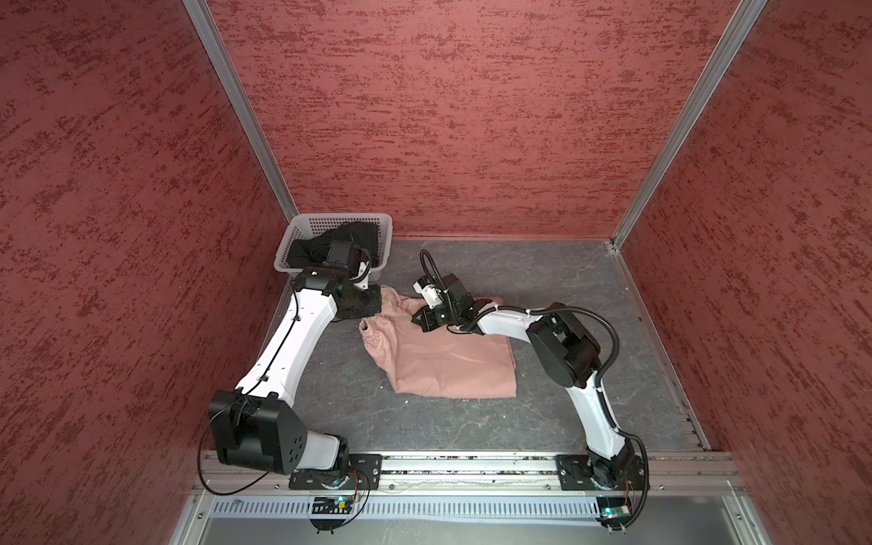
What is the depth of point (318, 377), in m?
0.90
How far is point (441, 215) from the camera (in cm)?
118.7
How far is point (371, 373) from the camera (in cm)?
90.8
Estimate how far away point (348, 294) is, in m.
0.60
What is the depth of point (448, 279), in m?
0.83
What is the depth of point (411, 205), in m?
1.15
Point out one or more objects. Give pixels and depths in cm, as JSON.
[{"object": "white plastic basket", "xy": [303, 226], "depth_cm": 116.5}]
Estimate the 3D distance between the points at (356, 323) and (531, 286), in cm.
60.5
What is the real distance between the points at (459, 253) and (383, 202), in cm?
32.4
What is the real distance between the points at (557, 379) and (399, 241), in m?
0.81
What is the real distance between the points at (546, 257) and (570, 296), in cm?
17.9
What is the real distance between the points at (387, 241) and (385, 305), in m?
0.31
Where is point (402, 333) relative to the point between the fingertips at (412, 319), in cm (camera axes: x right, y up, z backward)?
-2.5, -3.7, 2.2
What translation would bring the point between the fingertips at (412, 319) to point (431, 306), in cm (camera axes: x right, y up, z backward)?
6.0, 4.6, 7.9
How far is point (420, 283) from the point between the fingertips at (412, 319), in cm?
12.2
